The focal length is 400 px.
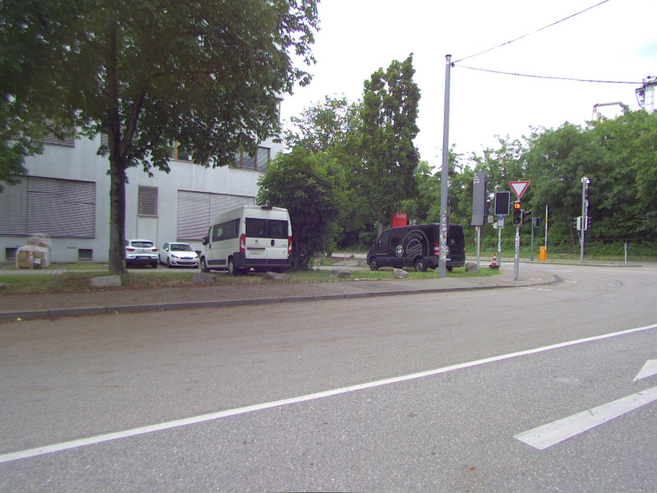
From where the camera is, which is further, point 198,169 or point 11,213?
point 198,169

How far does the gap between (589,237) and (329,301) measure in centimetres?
3941

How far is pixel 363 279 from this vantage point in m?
14.1

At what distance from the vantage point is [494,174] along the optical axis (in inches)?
2052

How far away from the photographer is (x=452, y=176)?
2259 inches

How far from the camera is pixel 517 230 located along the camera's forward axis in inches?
1883

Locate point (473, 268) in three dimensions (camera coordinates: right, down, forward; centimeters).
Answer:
(688, 102, 1933)

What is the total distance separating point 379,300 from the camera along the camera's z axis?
10370 mm

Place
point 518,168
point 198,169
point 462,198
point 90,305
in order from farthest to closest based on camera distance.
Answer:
point 462,198 > point 518,168 > point 198,169 > point 90,305

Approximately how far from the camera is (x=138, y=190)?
2671cm

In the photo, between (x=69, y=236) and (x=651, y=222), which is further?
(x=651, y=222)

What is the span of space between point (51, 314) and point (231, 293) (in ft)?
12.7

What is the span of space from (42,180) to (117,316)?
21.4m

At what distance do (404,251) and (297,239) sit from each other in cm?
554

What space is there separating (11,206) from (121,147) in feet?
54.1

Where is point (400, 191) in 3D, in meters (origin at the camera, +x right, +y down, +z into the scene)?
(5.06, -3.69, 28.42)

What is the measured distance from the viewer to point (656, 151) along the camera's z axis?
30.8 meters

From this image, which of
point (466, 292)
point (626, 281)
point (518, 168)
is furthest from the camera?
point (518, 168)

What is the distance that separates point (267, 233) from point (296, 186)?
12.6 feet

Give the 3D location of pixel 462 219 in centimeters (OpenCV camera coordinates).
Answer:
(1689, -333, 5160)

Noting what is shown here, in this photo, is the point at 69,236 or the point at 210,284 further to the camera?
the point at 69,236

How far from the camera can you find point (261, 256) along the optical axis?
47.3 ft

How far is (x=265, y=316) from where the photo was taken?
818 centimetres
